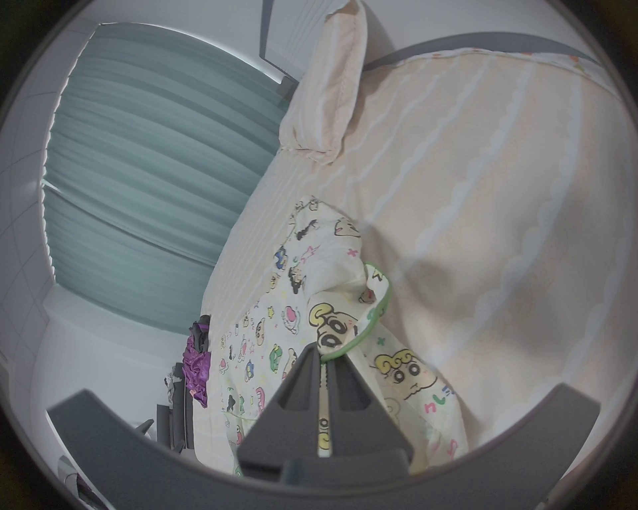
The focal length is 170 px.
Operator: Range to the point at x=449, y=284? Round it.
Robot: 11 cm from the camera.
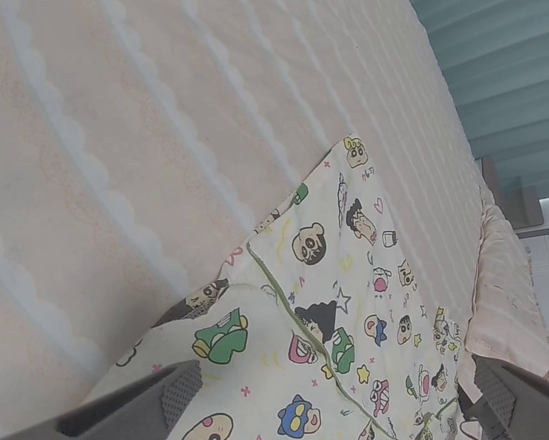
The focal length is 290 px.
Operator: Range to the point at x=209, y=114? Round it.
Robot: 24 cm from the camera.
